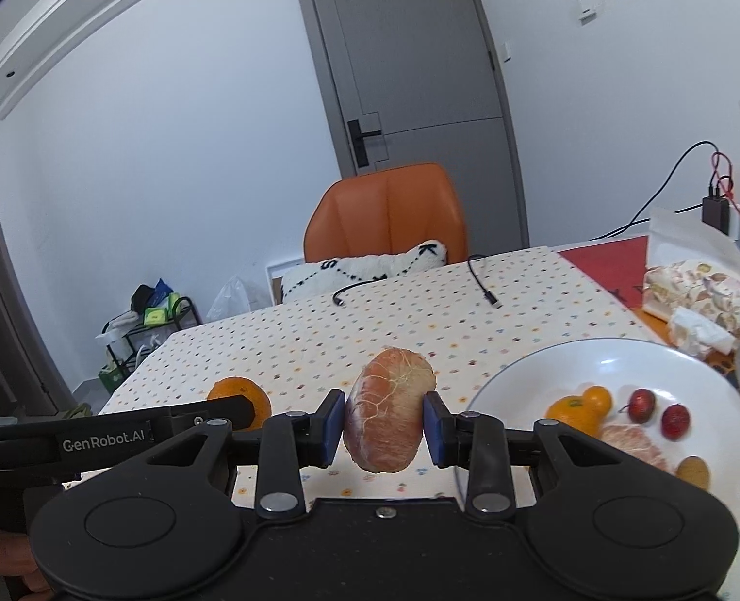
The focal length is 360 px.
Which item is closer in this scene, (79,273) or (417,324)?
(417,324)

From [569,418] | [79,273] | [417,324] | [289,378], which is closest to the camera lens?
[569,418]

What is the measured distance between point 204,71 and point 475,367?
1919 mm

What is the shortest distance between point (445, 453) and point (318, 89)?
1792 millimetres

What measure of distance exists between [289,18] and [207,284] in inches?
58.36

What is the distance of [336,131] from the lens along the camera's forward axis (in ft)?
5.214

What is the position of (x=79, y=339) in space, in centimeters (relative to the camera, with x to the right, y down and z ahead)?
(-210.4, 25.8, 198.1)

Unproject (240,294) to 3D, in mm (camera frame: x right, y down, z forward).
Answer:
(-617, -30, 1658)

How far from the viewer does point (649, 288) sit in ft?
1.005

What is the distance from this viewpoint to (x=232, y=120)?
155.3cm

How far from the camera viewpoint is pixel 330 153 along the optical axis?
1.642m

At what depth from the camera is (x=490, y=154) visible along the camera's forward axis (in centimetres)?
163.2

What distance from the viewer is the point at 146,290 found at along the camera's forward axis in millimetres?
1762

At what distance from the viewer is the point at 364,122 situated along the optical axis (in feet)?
5.171

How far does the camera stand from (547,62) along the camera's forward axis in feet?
3.383

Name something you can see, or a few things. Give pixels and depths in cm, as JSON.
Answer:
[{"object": "white plate", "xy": [546, 375], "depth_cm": 24.6}]

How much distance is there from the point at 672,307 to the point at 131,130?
2268 millimetres

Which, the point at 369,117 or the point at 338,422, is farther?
the point at 369,117
